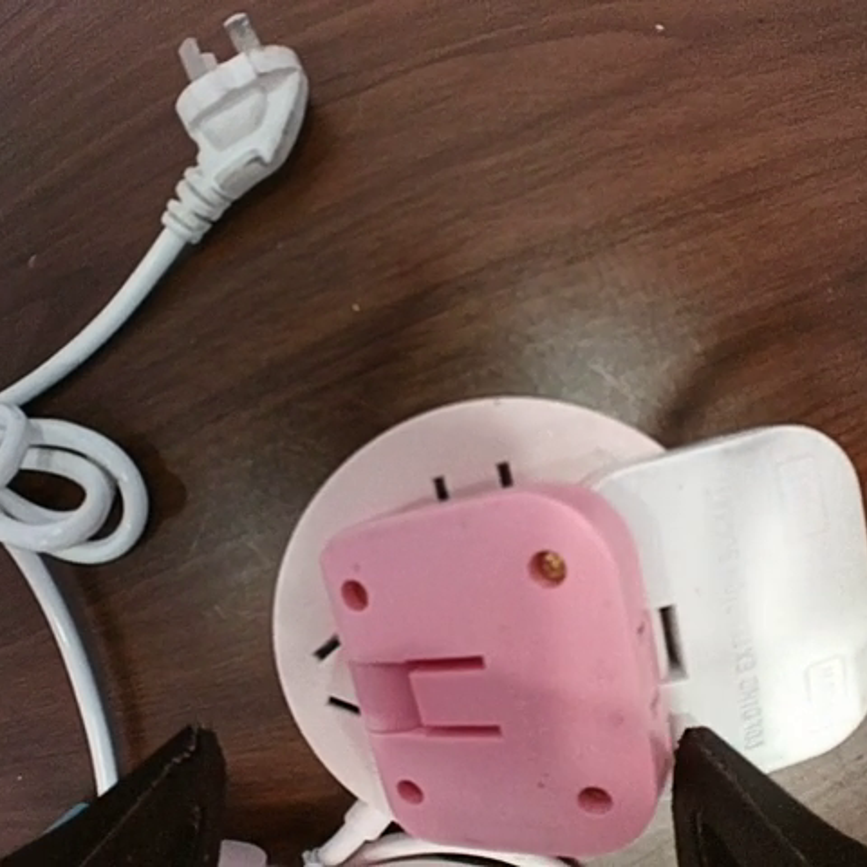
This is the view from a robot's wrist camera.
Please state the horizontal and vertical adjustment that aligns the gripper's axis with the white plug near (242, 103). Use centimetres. Left: 5.2 cm / up: 11.3 cm.
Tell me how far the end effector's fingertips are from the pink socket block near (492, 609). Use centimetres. Around 3.0 cm.
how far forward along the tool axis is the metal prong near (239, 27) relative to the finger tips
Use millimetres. Around 101 mm.
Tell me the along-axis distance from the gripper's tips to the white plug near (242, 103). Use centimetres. Around 9.0 cm.
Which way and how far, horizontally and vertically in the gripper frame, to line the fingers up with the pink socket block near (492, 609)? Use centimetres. Right: 0.6 cm / up: 2.7 cm.
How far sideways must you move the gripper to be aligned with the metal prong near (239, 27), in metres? Left: 0.056 m.
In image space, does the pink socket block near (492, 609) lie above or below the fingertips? Above.
